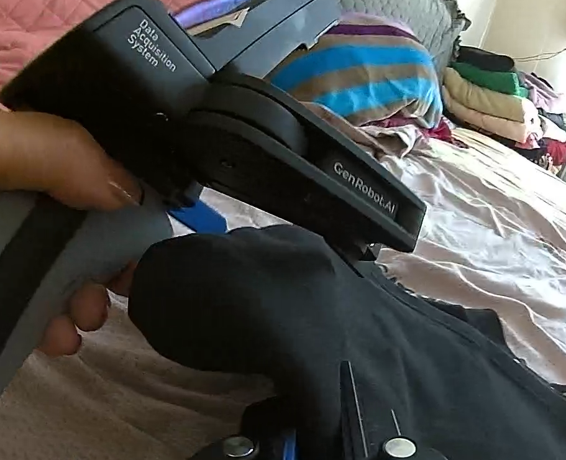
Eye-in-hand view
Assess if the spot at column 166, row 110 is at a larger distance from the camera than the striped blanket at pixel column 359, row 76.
No
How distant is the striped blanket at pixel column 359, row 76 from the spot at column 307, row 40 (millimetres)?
655 millimetres
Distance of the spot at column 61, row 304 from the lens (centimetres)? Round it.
10 centimetres
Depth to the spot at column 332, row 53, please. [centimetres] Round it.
70 centimetres
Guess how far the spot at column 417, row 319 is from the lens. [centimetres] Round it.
23 centimetres
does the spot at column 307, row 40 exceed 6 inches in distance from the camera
No
